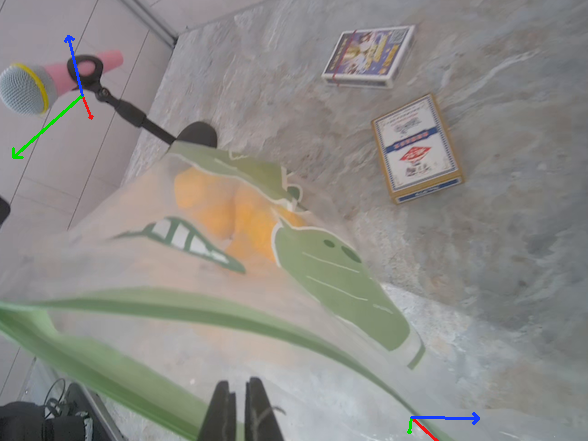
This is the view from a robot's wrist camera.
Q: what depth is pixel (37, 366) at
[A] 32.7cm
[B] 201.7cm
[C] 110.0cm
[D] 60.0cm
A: D
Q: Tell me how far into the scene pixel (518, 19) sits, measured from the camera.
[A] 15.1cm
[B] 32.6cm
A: B
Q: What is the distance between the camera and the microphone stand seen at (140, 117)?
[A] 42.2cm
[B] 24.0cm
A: A
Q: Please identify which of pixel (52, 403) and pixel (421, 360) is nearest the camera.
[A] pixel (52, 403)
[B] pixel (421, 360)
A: B
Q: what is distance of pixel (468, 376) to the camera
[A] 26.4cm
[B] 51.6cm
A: A
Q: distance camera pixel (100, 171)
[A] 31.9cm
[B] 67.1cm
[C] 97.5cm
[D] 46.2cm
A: B
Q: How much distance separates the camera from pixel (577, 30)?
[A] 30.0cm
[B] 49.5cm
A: A
